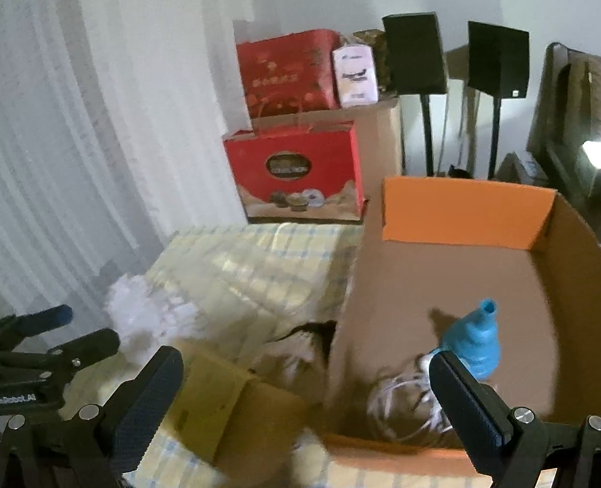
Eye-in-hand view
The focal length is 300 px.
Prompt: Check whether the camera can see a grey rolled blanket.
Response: no

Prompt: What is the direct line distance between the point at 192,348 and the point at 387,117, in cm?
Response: approximately 64.9 cm

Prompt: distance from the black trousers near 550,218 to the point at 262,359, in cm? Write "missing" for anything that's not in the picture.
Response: missing

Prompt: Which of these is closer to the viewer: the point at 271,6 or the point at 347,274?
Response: the point at 347,274

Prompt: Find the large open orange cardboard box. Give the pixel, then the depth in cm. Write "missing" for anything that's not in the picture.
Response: 466,211, 33.1 cm

